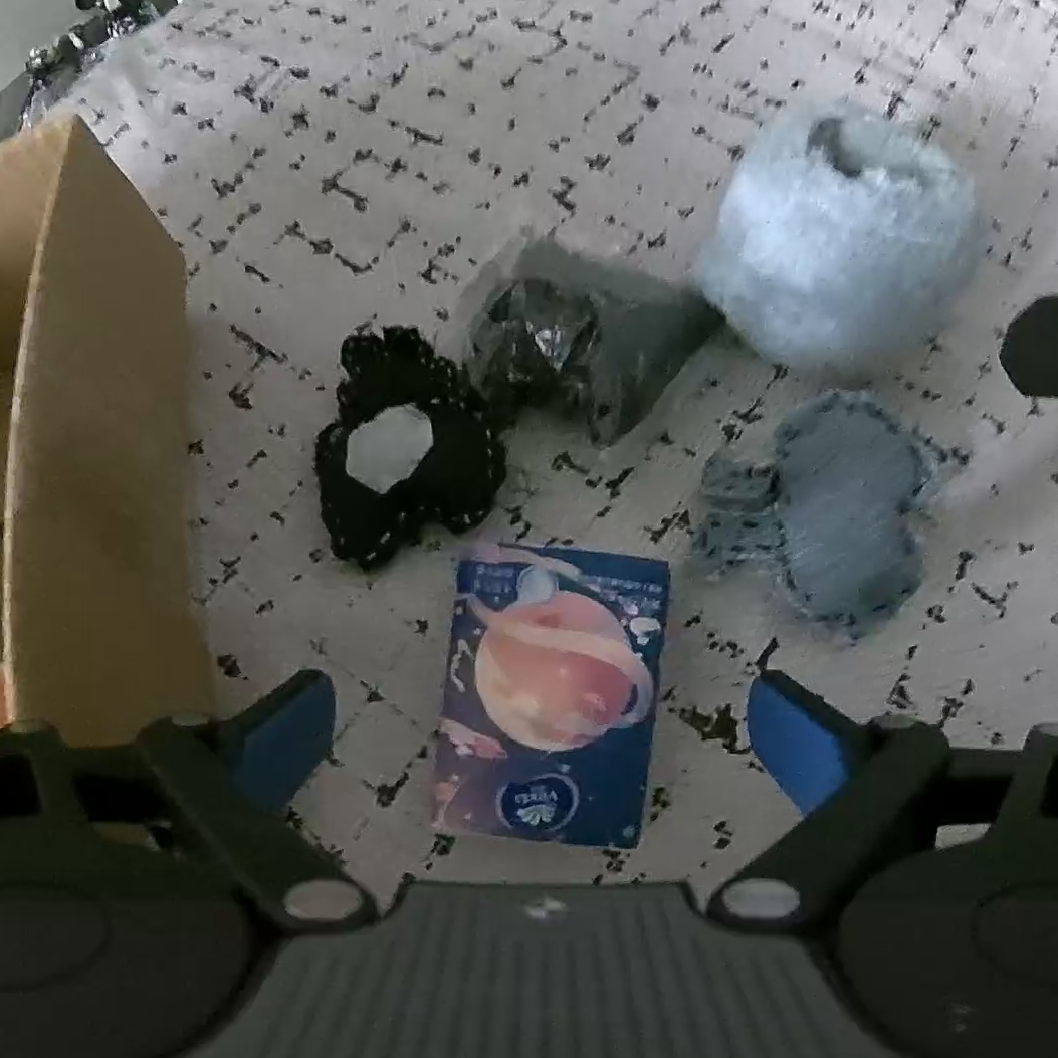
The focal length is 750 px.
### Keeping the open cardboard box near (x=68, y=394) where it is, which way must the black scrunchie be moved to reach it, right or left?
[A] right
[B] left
B

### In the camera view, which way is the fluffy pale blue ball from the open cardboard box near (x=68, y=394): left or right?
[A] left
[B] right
B

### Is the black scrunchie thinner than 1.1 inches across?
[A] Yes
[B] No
B

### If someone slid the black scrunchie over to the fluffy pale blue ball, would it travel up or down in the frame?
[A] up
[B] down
A

